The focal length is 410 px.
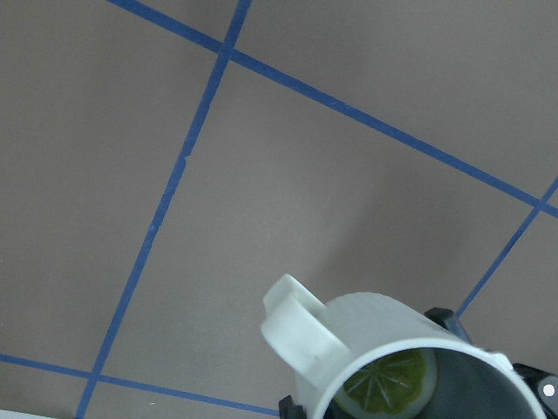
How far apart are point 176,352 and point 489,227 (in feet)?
1.302

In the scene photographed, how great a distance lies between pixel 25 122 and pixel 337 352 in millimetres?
341

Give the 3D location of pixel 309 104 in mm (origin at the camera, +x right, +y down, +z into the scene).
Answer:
(28, -101, 380)

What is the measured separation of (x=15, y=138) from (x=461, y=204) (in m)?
0.450

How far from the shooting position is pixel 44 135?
1.165 ft

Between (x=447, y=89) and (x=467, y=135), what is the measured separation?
5.7 cm

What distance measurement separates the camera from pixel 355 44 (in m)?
0.363

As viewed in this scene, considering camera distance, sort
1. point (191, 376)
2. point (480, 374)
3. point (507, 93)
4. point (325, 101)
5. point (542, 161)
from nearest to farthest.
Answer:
point (480, 374) < point (325, 101) < point (507, 93) < point (542, 161) < point (191, 376)

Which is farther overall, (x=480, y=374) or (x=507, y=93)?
(x=507, y=93)

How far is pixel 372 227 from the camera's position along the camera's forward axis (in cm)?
44.9

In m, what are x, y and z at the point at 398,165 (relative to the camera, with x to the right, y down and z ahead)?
(0.124, -0.048, 0.422)

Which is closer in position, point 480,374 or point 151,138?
point 480,374

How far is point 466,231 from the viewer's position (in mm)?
472

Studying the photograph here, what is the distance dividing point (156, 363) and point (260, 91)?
338mm

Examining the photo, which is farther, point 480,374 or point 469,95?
point 469,95

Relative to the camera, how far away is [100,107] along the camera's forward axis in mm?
353

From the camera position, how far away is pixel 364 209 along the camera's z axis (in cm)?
43.8

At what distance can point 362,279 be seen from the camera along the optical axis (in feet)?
1.568

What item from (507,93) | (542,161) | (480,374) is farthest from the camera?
(542,161)

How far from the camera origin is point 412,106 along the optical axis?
0.397m

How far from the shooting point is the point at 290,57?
1.179 ft

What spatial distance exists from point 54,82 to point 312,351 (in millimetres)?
323

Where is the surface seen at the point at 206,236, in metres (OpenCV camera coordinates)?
(-0.076, 0.025, 0.422)
